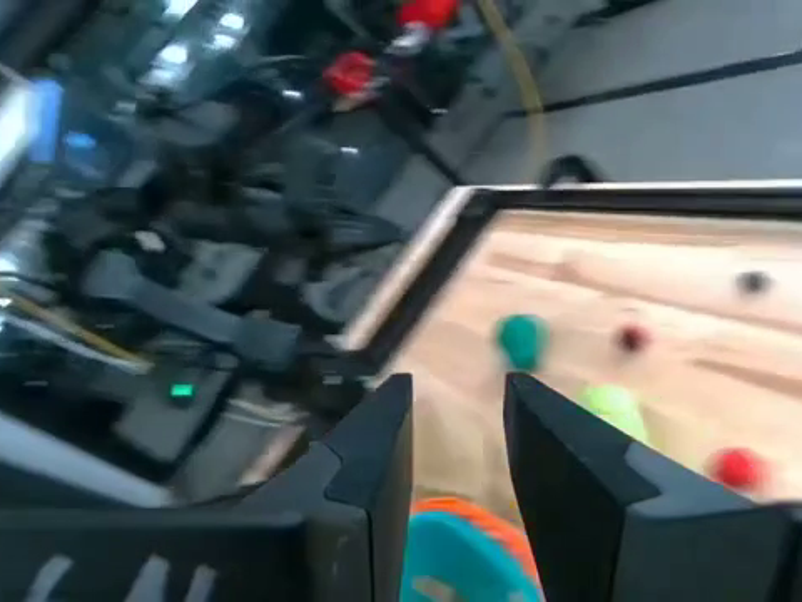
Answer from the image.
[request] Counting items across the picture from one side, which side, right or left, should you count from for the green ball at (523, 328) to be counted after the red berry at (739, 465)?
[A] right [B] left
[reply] [A]
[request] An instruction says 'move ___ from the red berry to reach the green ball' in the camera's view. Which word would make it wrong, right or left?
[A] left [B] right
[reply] [B]
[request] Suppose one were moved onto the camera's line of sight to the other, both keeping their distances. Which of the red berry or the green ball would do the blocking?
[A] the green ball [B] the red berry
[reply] [B]
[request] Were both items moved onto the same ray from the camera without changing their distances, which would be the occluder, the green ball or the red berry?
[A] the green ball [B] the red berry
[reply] [B]
